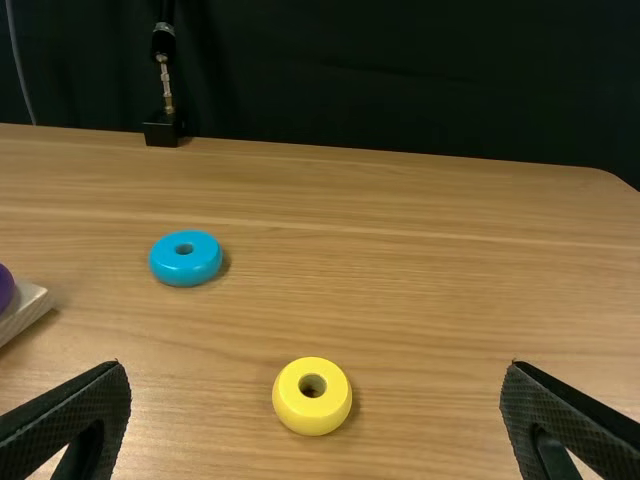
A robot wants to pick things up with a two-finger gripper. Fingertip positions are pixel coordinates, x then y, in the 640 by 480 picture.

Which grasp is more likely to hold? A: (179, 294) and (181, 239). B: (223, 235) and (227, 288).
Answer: A

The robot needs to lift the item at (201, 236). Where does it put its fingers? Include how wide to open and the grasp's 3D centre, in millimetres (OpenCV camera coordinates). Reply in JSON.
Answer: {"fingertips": [[137, 271], [233, 256]], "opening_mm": 83, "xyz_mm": [-113, 20, 347]}

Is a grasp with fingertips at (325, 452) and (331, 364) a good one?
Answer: Yes

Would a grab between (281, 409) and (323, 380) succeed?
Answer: No

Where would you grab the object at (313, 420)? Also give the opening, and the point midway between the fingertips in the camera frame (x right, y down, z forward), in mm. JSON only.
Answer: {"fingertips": [[256, 396], [366, 410]], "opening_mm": 70, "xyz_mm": [-2, 102, 244]}

